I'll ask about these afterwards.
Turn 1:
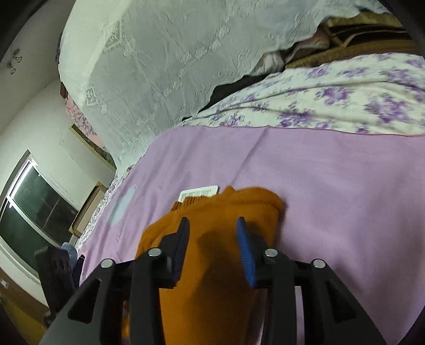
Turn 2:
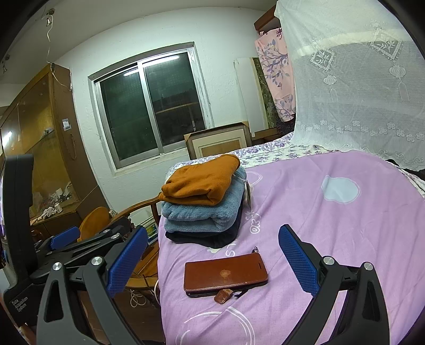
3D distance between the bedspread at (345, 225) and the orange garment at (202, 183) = 35.6 centimeters
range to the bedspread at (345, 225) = 28.8 centimeters
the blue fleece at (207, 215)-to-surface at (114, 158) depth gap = 123.3 centimeters
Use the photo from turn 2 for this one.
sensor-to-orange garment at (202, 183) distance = 31.8 centimeters
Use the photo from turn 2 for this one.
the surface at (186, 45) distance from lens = 123.0 centimeters
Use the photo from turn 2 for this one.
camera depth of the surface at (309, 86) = 76.2 centimeters
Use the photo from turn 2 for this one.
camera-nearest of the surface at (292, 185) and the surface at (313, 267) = the surface at (313, 267)
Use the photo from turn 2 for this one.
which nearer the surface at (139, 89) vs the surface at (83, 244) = the surface at (83, 244)
